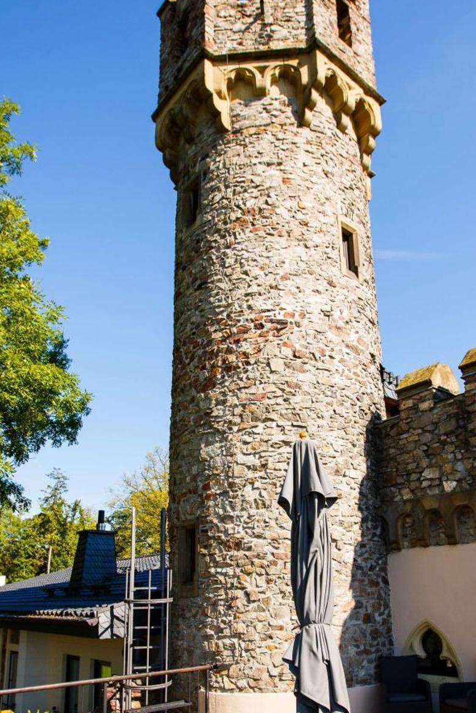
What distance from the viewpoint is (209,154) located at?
408 inches

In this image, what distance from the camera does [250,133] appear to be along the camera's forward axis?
33.2 feet

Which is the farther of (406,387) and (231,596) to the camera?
(406,387)

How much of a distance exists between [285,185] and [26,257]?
717 centimetres

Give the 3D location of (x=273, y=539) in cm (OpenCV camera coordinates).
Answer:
(48, 248, 764)

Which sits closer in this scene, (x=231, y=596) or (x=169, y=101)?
(x=231, y=596)

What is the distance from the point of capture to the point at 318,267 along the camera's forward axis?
934 cm

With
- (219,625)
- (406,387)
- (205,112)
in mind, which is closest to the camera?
(219,625)

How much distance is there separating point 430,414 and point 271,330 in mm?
2646

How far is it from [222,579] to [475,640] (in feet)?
11.4

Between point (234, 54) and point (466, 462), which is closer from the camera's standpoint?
point (466, 462)

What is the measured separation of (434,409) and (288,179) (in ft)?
14.0

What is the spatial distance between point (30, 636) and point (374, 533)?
8.71 m

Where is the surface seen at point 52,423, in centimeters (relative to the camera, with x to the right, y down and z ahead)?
(-435, 164, 1409)

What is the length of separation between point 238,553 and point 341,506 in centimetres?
166

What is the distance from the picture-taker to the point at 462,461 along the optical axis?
25.6 ft

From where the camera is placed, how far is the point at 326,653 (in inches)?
181

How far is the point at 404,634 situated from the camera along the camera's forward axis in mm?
7943

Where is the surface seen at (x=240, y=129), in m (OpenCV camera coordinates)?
(0.08, -3.57, 10.20)

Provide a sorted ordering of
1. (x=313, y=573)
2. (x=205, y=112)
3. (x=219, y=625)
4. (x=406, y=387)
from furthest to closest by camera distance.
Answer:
1. (x=205, y=112)
2. (x=406, y=387)
3. (x=219, y=625)
4. (x=313, y=573)

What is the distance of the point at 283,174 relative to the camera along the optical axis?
9.77 metres

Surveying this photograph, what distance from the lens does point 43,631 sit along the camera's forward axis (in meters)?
10.5

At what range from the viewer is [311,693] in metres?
4.32
